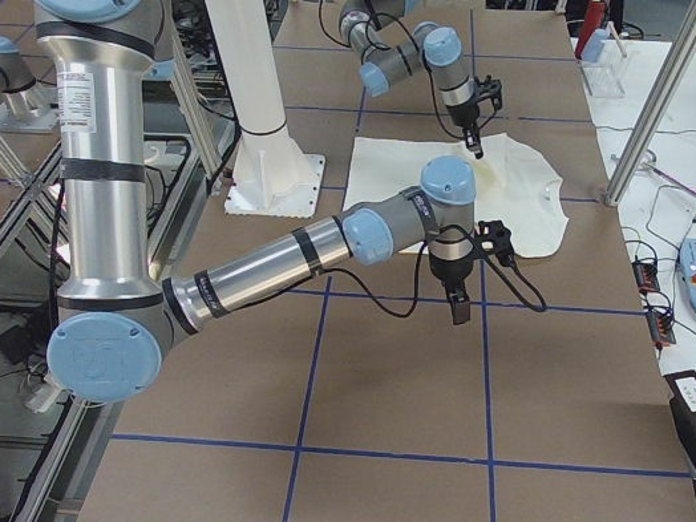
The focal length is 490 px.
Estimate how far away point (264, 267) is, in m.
0.752
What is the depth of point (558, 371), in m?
1.130
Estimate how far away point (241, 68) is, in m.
1.120
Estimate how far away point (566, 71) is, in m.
1.870
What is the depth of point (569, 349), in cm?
116.3
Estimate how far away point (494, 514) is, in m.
0.951
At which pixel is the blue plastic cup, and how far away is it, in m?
(593, 48), 1.952 m
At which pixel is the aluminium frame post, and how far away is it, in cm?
(691, 37), 103.5 cm
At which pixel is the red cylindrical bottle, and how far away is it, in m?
(594, 21), 1.980 m
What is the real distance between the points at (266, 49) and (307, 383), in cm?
76.5
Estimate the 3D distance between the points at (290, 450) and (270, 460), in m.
0.043
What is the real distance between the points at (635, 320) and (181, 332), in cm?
102.8
